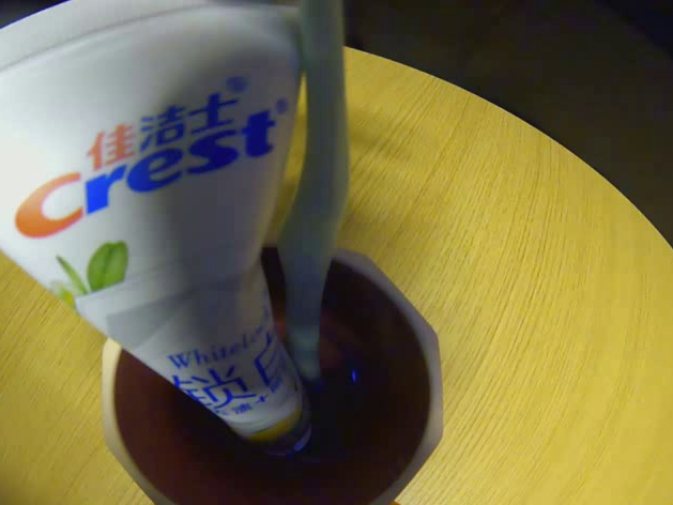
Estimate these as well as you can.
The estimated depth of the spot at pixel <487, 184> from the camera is 24.4 cm.
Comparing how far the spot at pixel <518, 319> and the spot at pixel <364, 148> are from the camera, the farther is the spot at pixel <364, 148>.
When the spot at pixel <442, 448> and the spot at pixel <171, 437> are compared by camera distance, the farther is the spot at pixel <442, 448>.
